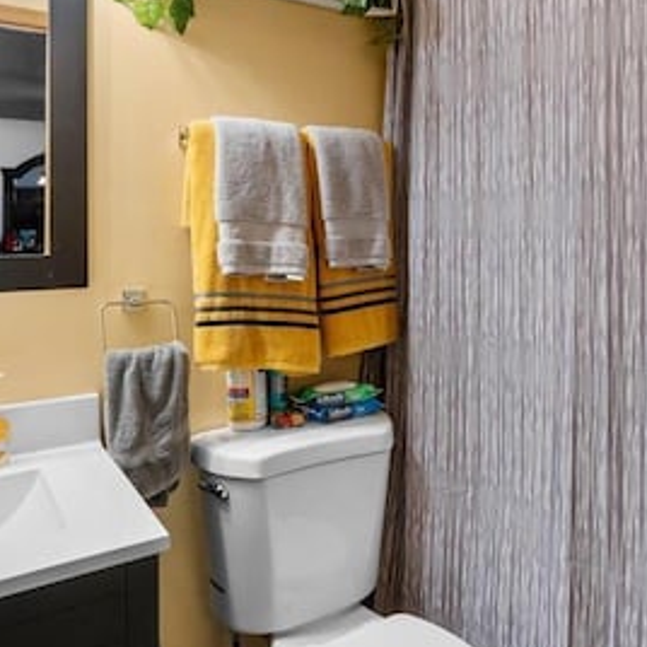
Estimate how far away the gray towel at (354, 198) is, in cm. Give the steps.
Edge pixels: (345, 127), (362, 269)
Actual size: about 34.2 cm
Apparent size = sqrt((362 - 345)^2 + (269 - 127)^2) = 143 px
Focal length: about 660 px
Depth = focal length * actual size / apparent size = 660 * 34.2 / 143 = 157.8 cm
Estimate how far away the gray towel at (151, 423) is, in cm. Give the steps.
Edge pixels: (149, 345), (151, 505)
Actual size: about 33.1 cm
Apparent size = sqrt((151 - 149)^2 + (505 - 345)^2) = 160 px
Depth = focal length * actual size / apparent size = 660 * 33.1 / 160 = 136.5 cm
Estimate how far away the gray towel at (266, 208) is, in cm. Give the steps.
Edge pixels: (259, 119), (263, 277)
Actual size: about 34.6 cm
Apparent size = sqrt((263 - 259)^2 + (277 - 119)^2) = 158 px
Depth = focal length * actual size / apparent size = 660 * 34.6 / 158 = 144.5 cm
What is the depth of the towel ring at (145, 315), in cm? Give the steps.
Edge pixels: (98, 319), (178, 319)
Actual size: about 17.1 cm
Apparent size = 178 - 98 = 80 px
Depth = focal length * actual size / apparent size = 660 * 17.1 / 80 = 141.1 cm
